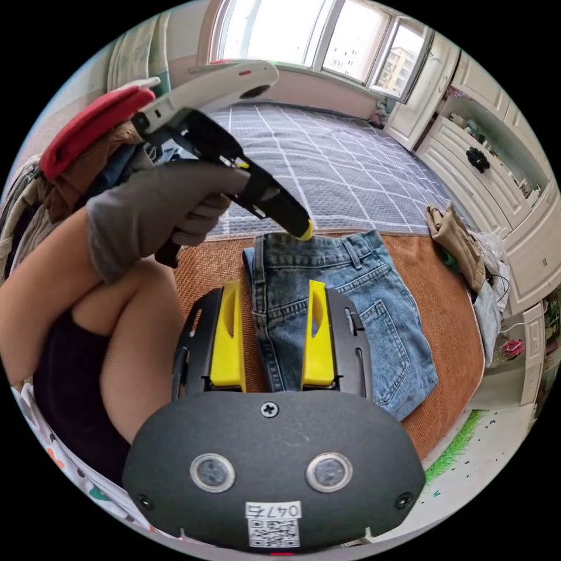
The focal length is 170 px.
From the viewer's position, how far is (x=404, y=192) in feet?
2.051

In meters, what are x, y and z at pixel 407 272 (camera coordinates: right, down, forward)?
(0.389, -0.042, 0.427)

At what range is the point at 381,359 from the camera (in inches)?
9.75

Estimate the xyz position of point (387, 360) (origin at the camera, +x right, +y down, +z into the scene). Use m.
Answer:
(0.189, 0.134, 0.247)

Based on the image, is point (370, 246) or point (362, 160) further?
point (362, 160)

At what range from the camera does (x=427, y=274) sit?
17.34 inches

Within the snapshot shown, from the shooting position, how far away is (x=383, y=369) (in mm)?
241

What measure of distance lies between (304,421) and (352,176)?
0.804m

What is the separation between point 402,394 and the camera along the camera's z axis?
215 mm

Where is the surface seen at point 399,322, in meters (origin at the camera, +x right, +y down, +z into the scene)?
(0.225, 0.069, 0.267)

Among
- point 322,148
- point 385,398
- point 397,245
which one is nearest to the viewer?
point 385,398

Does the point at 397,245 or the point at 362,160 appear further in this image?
the point at 362,160

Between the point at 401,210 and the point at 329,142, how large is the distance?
1.893 ft

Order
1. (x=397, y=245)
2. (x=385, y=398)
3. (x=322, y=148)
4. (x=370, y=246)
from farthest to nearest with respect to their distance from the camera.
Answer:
(x=322, y=148)
(x=397, y=245)
(x=370, y=246)
(x=385, y=398)

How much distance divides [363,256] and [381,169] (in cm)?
78.2

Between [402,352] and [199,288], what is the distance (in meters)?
0.402

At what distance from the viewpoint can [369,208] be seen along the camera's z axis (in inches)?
20.32

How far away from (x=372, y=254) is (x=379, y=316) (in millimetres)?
132

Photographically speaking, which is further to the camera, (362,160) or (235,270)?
(362,160)

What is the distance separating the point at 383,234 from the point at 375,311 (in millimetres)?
329

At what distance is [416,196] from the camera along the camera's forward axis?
640mm

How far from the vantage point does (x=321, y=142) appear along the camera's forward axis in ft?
2.268

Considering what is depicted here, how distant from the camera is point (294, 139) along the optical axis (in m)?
0.657
